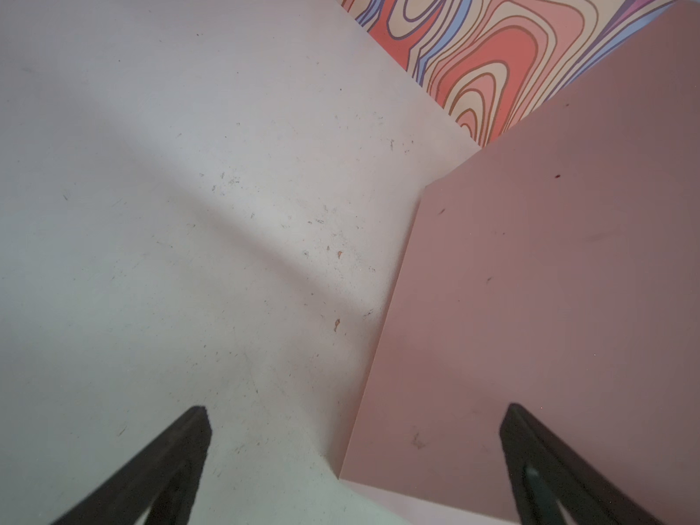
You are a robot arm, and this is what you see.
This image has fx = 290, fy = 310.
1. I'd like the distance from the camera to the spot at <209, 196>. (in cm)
23.0 cm from the camera.
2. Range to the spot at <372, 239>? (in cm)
I'd estimate 30.6 cm.
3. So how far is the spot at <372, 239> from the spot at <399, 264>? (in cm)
Best guess: 3.8 cm.
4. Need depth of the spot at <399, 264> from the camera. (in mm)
313 mm from the camera.
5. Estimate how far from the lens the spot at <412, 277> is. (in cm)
It's about 26.8 cm away.
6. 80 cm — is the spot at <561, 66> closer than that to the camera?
Yes
